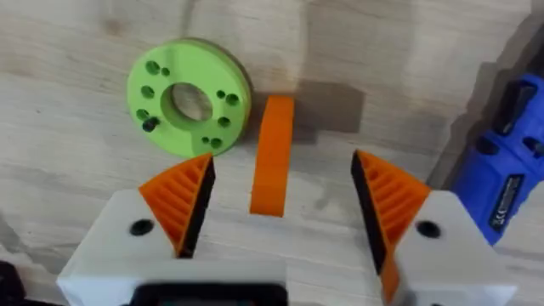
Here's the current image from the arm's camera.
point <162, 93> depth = 22 cm
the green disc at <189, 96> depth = 24 cm
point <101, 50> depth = 23 cm
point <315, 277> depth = 33 cm
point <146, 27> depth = 22 cm
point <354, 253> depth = 31 cm
